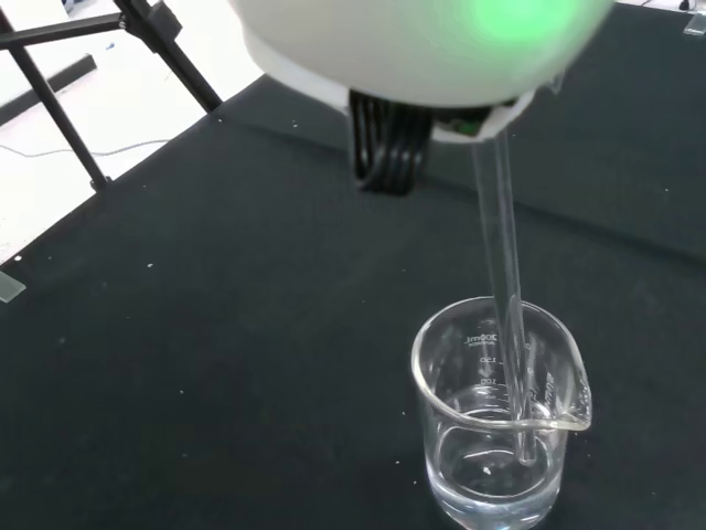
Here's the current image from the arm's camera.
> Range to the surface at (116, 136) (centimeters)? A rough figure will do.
205 cm.
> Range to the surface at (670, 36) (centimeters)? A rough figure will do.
63 cm.
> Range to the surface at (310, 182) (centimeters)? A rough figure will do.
54 cm.
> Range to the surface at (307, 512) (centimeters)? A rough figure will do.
34 cm.
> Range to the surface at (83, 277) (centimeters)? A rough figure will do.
49 cm.
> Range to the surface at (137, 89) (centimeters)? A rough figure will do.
225 cm.
